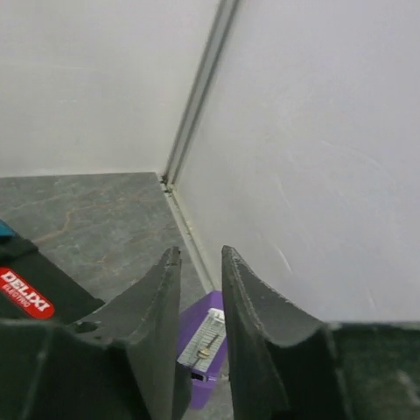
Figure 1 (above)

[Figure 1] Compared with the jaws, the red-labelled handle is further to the left in the image.
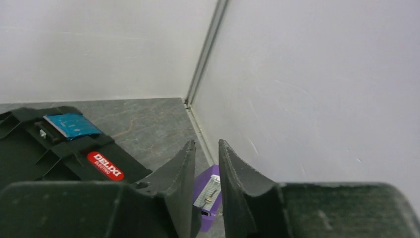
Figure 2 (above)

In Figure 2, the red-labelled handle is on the left.
